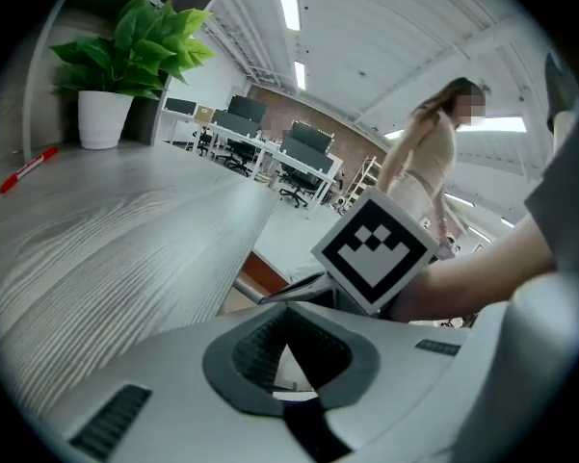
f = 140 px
When you look at this photo, can you tell me which of the two, the spot at pixel (304, 201) or the spot at pixel (236, 249), is positioned farther away from the camera that took it?
=> The spot at pixel (304, 201)
When you look at this photo, can you tell me which of the two, the spot at pixel (234, 265) or the spot at pixel (391, 113), is positioned farther away from the camera that took it?
=> The spot at pixel (391, 113)
When you look at this photo, can you tell me which of the two, the spot at pixel (260, 274) or the spot at pixel (294, 192), is positioned farther away from the camera that took it?
=> The spot at pixel (294, 192)
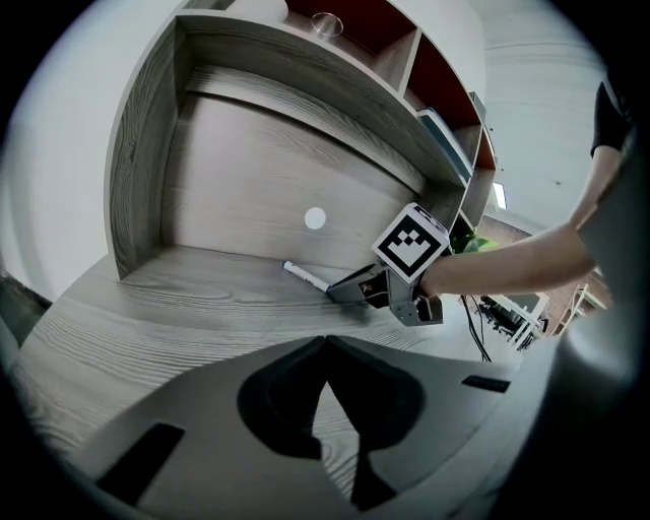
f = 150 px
When you look at this photo, can you tell me which of the two, the spot at pixel (205, 160) or the spot at pixel (223, 328), is positioned farther away from the camera that took it?
=> The spot at pixel (205, 160)
When you look at this photo, can you tell me which of the two, the spot at pixel (427, 288) or the spot at pixel (274, 216), is positioned farther away from the camera that took it?
=> The spot at pixel (274, 216)
When you look at this photo, can you tell me which of the two, the spot at pixel (386, 139) or the spot at pixel (426, 322), is positioned farther away from the camera that took it?
=> The spot at pixel (386, 139)
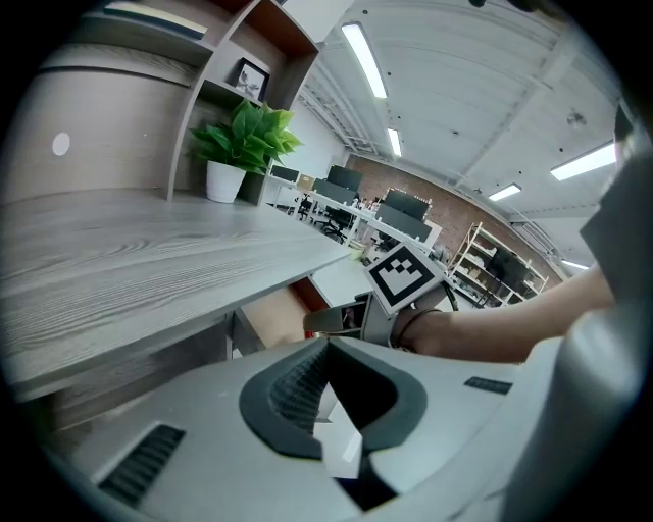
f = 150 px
When you look at this photo, can you tell me which of the two, the spot at pixel (312, 146) or the spot at pixel (349, 120), is positioned farther away from the camera that took it?
=> The spot at pixel (312, 146)
When you look at this photo, can you tell me which of the two, the spot at pixel (305, 190) or the spot at pixel (420, 173), is positioned farther away from the camera that took it?
=> The spot at pixel (420, 173)
When you look at this photo, can you tell me which of the two, the spot at pixel (380, 156) or the spot at pixel (389, 227), is positioned farther away from the camera that took it?
=> The spot at pixel (380, 156)
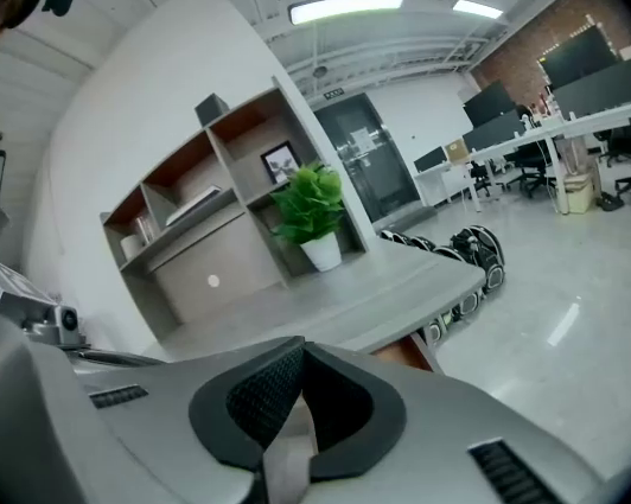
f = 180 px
When you look at this photo, can you tell me which of the two, the spot at pixel (211, 121) or the spot at pixel (393, 221), is positioned farther away from the camera that took it?
=> The spot at pixel (393, 221)
When you look at this photo, can you tell me which of the two, the spot at pixel (448, 164) or the spot at pixel (198, 318), is positioned farther away from the camera that took it?
=> The spot at pixel (448, 164)
When you look at this photo, can you tell me which of the two, the spot at pixel (452, 291) or the spot at pixel (280, 400), is positioned farther away from the camera that took it?
=> The spot at pixel (452, 291)
